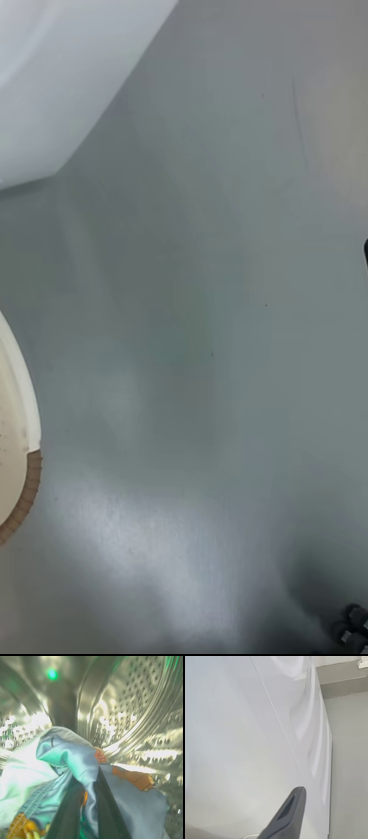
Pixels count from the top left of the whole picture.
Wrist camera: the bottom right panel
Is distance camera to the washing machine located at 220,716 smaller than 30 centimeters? yep
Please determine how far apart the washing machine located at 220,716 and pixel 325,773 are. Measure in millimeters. Estimated: 336 millimeters.
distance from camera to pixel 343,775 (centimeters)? The camera is 55.0 centimeters from pixel 343,775.
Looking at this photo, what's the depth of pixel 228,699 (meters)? It's about 0.200 meters away.
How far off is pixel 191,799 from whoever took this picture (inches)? About 12.7 inches from the camera.
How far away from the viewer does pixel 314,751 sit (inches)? 16.7 inches from the camera.
